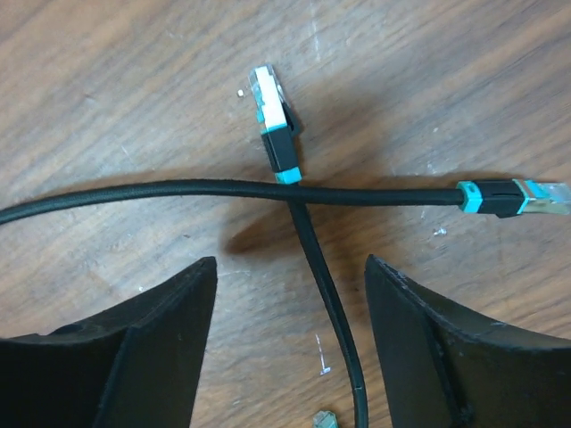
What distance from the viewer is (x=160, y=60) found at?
0.447ft

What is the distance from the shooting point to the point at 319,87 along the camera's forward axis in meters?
0.14

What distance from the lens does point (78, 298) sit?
0.17 meters

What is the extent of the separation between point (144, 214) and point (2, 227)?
73mm

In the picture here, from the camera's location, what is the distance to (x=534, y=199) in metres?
0.13

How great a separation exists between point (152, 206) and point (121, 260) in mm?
33

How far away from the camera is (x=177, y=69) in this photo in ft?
0.45

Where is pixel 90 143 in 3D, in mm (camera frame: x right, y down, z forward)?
(-87, -33, 149)

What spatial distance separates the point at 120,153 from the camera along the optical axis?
0.491ft

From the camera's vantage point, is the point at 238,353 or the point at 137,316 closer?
the point at 137,316

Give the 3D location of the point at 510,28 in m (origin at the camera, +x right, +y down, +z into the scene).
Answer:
(0.078, -0.068, 0.123)

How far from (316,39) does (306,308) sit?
0.12m

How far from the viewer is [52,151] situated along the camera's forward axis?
0.498 feet

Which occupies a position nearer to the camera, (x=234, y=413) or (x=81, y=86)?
(x=81, y=86)

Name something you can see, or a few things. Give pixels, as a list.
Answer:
- black cable [326,285]

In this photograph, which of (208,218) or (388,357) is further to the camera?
(208,218)

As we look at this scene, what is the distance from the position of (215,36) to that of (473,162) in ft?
0.37

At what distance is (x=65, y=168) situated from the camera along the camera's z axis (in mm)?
154
